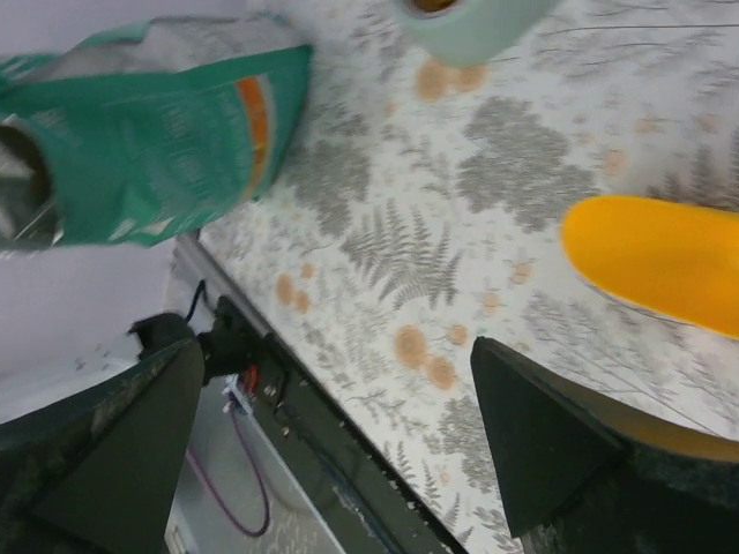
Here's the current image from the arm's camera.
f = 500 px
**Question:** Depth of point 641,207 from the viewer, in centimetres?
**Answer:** 27.1 cm

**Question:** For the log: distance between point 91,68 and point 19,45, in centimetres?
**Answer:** 39.0 cm

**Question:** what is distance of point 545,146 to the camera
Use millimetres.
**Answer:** 363 mm

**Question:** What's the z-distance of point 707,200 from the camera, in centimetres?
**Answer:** 29.3 cm

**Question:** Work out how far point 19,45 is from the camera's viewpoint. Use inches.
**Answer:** 24.1 in

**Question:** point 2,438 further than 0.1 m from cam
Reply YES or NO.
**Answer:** NO

